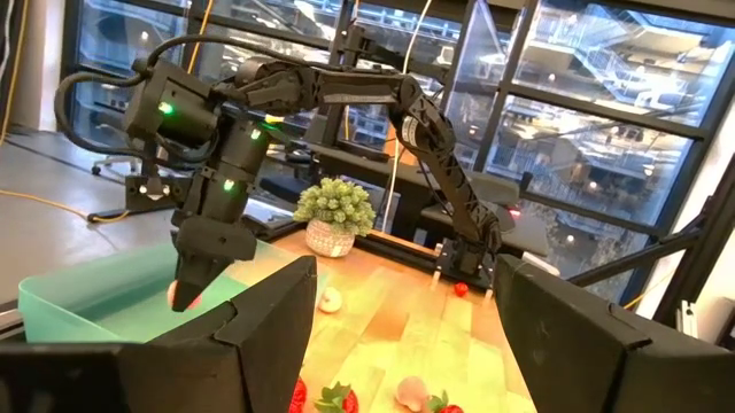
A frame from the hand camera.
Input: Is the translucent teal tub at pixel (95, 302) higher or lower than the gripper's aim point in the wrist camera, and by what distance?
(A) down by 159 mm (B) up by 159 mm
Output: A
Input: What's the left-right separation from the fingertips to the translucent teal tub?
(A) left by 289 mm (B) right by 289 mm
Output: A
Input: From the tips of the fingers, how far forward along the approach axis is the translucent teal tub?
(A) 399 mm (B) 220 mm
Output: B
